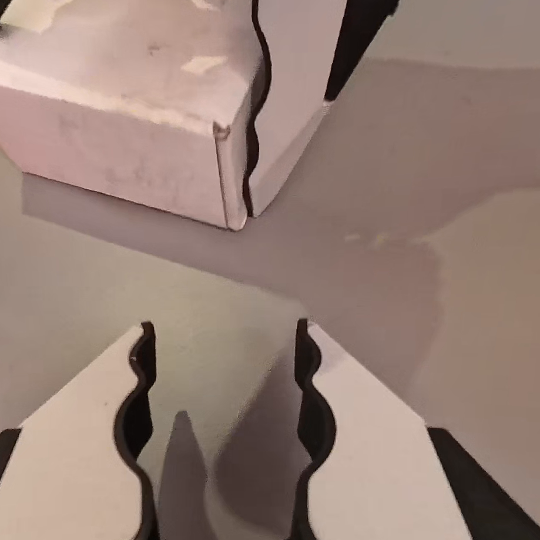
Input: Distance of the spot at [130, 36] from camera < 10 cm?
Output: nope
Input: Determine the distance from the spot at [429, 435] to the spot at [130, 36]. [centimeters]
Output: about 17.5 cm
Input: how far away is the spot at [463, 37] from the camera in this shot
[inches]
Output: about 11.2 in
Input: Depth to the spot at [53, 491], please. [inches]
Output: about 2.8 in
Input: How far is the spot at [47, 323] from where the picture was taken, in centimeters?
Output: about 19.1 cm
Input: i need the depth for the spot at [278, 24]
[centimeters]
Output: about 15.7 cm
